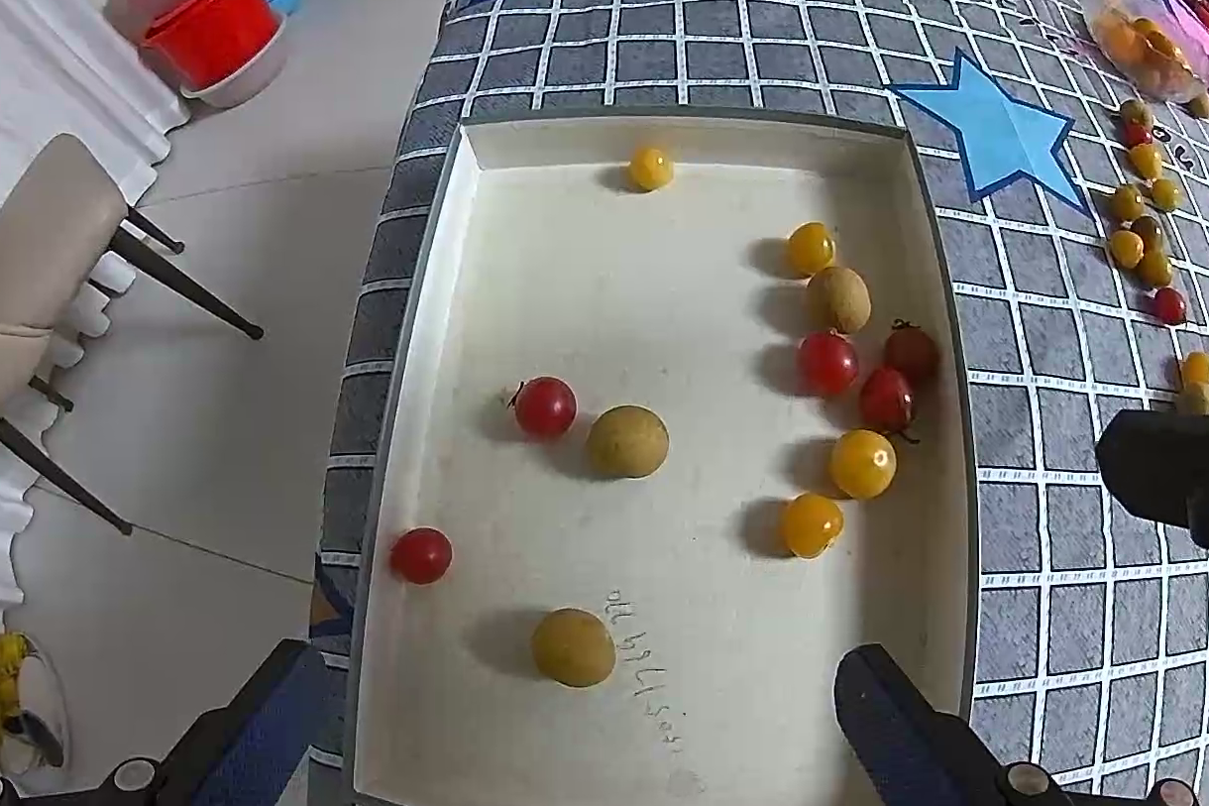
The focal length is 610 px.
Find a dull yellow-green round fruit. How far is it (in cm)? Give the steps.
Position in the image: (574, 649)
Edges: (531, 647), (613, 647)
Size in the image = 613 - 531 = 82 px
True size: about 2.7 cm
Distance from the camera = focal length * true size / size in the image = 610 * 2.7 / 82 = 20.1 cm
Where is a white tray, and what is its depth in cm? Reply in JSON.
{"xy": [662, 300], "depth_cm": 23.6}
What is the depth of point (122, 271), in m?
1.019
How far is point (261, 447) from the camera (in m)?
0.876
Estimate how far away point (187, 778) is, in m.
0.061
